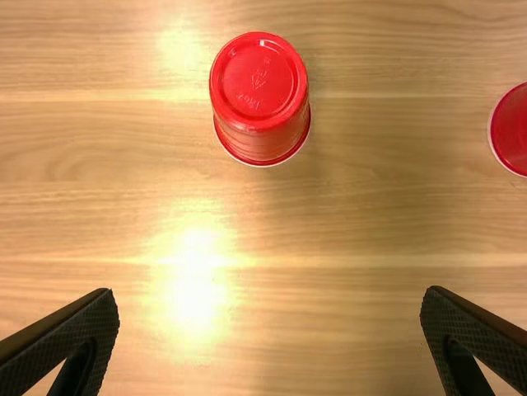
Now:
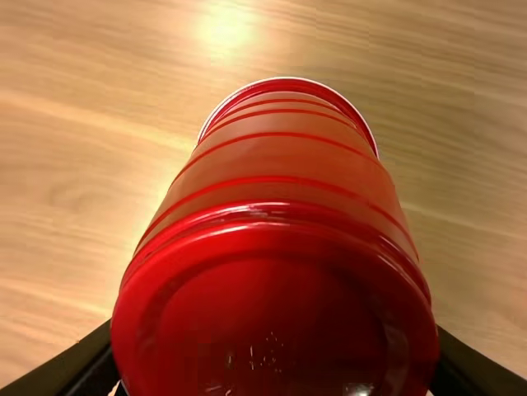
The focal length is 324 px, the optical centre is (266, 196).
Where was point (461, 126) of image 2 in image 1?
[378, 13]
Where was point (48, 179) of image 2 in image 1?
[42, 157]
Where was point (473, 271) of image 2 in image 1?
[429, 135]
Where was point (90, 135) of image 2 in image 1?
[68, 109]
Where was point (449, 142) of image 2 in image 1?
[372, 29]
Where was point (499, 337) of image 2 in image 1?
[471, 188]
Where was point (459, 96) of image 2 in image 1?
out of view
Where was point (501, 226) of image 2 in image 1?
[441, 89]
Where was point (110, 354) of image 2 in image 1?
on the gripper
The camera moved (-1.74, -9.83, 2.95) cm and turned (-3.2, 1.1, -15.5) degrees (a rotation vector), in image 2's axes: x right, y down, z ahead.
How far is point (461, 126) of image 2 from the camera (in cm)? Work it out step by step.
In image 1: (378, 13)
Lens distortion: small
With the camera's turn undone = (378, 13) rotated by (3.2, -1.1, 15.5) degrees = (423, 27)
Disparity in y = 27 − 126 = -99 px
Pixels from centre = 27 − 196 = -169 px
Depth = (focal length × move down − pixels from centre × move ahead) ÷ disparity = (324 × (-9.83) − (-169) × 2.95) ÷ (-99) = (-3184.92 − (-498.55)) ÷ (-99) = -2686.37 ÷ (-99) = 27.1 cm
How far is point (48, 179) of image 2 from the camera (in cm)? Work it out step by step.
In image 1: (42, 157)
Lens distortion: small
With the camera's turn undone = (42, 157) rotated by (3.2, -1.1, 15.5) degrees = (51, 77)
Disparity in y = 77 − 179 = -102 px
Pixels from centre = 77 − 196 = -119 px
Depth = (focal length × move down − pixels from centre × move ahead) ÷ disparity = (324 × (-9.83) − (-119) × 2.95) ÷ (-102) = (-3184.92 − (-351.05)) ÷ (-102) = -2833.87 ÷ (-102) = 27.8 cm
